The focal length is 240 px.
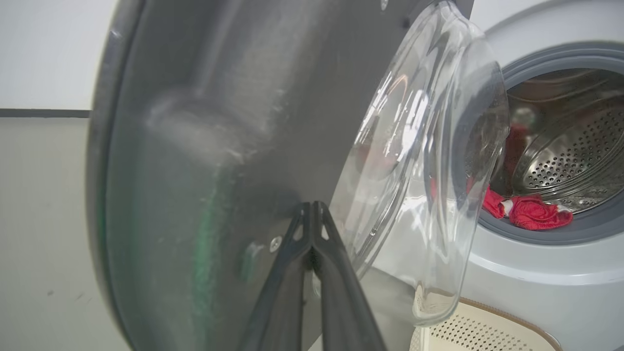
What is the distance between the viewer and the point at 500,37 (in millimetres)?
346

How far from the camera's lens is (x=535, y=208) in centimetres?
46.2

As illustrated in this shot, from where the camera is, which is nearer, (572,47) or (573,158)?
(572,47)

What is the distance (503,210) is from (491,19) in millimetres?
360

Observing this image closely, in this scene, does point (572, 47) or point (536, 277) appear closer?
point (572, 47)

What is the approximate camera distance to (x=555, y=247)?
0.418 meters

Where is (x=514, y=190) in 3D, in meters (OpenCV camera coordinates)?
(0.589, 0.061, 0.676)

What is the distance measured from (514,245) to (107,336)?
859 mm

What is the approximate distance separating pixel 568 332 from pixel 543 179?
377 millimetres

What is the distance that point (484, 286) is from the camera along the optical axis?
50.0 cm

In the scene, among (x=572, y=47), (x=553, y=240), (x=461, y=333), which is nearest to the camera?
(x=572, y=47)

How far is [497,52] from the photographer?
0.353 meters

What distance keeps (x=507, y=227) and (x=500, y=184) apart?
312mm

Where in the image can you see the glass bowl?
(428, 146)

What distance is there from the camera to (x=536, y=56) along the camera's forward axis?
335mm

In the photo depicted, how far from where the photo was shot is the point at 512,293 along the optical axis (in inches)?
18.65

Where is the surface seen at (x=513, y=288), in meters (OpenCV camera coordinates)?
(0.413, 0.244, 0.469)

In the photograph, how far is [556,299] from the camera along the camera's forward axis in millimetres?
431
